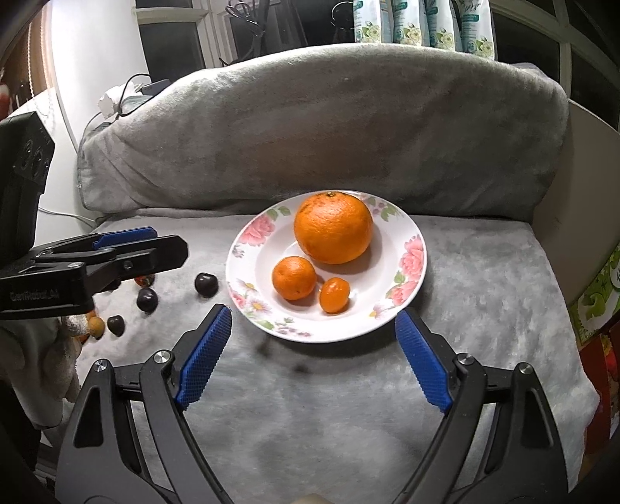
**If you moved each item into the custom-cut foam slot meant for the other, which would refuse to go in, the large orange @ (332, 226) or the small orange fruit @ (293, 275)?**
the large orange

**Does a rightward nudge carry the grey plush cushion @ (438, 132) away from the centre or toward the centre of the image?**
away from the centre

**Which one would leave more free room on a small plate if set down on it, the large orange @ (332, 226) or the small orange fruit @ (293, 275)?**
the small orange fruit

